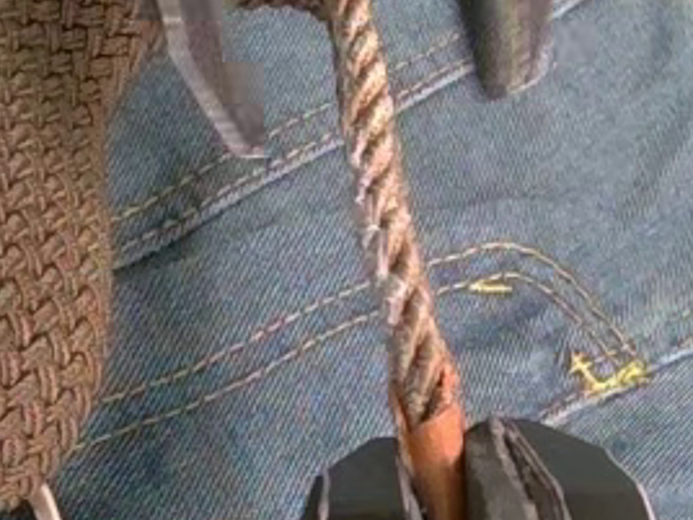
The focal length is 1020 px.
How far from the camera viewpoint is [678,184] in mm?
249

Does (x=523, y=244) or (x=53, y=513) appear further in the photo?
(x=523, y=244)

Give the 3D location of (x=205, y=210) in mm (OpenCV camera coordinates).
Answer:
(-27, -9, 203)

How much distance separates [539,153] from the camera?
0.788 feet

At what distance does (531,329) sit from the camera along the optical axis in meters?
0.214

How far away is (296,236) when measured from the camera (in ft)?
0.669

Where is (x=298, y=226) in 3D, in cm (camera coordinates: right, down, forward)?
(-0.9, -0.6, 20.5)

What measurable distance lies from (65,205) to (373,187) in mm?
76

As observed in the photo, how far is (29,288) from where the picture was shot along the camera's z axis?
0.479ft

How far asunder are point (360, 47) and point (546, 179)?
14.7 centimetres

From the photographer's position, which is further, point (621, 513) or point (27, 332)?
point (27, 332)

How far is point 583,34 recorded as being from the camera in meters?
0.267

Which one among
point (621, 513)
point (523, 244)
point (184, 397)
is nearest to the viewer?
point (621, 513)

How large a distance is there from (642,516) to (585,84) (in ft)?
0.657

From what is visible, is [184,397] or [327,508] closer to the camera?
[327,508]

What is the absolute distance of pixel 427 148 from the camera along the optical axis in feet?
0.757

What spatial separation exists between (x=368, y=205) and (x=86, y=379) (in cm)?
7.9

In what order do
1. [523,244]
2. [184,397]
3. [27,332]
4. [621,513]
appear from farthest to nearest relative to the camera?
[523,244] → [184,397] → [27,332] → [621,513]

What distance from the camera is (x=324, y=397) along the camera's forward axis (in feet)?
0.619

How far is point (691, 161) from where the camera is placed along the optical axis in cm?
25.3

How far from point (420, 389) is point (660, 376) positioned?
152 mm

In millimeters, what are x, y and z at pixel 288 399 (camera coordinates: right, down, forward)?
(-11, 26, 187)

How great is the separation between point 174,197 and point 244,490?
6.0 cm
